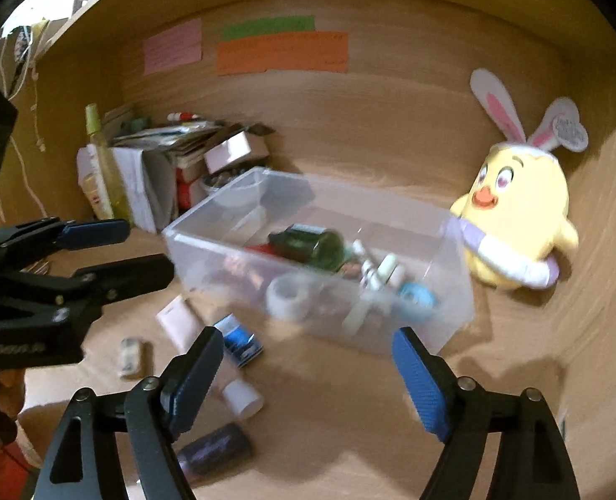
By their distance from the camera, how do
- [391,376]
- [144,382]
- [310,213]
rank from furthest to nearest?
1. [310,213]
2. [391,376]
3. [144,382]

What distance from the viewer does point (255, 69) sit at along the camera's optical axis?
0.318m

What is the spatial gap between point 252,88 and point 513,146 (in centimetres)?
36.5

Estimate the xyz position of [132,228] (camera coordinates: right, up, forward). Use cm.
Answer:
(-28.7, 3.9, 35.4)

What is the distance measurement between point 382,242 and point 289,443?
0.247m

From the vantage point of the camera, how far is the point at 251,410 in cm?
14.9

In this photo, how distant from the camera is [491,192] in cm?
22.6

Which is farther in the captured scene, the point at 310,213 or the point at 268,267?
the point at 310,213

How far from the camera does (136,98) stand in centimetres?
37.9

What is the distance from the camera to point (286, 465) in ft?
0.415

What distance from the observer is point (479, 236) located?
0.215 meters

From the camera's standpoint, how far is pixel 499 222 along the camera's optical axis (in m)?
0.210

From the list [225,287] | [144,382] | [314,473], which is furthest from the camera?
[225,287]

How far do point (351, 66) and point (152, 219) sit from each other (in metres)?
0.349

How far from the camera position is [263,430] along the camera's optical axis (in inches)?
5.81

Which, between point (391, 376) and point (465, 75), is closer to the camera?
point (391, 376)

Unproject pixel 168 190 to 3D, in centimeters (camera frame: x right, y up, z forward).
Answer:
(-20.3, 9.1, 33.4)

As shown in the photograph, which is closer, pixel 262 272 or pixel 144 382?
pixel 144 382

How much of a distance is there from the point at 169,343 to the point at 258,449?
12.4 cm

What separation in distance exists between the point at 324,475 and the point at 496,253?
237mm

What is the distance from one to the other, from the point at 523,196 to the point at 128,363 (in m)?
0.401

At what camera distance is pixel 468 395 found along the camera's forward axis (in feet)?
0.197

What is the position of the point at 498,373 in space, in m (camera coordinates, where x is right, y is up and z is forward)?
(0.180, -0.113, 0.173)
